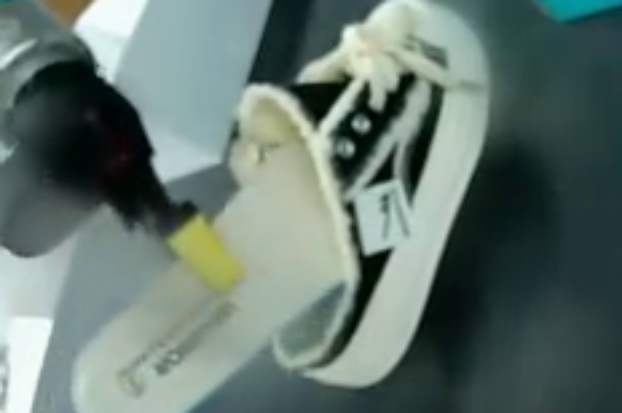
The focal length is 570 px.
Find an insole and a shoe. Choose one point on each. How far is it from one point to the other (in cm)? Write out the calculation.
Insole: at (180, 341), depth ~ 28.4 cm
Shoe: at (384, 113), depth ~ 30.2 cm
Gap across the image ~ 16.2 cm
Depth gap = 30.2 - 28.4 = 1.8 cm
Distance = sqrt(gap across the image**2 + depth gap**2) = sqrt(16.2**2 + 1.8**2) = 16.3 cm
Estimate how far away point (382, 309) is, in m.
0.300
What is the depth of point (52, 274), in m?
1.629
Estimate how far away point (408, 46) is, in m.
0.311
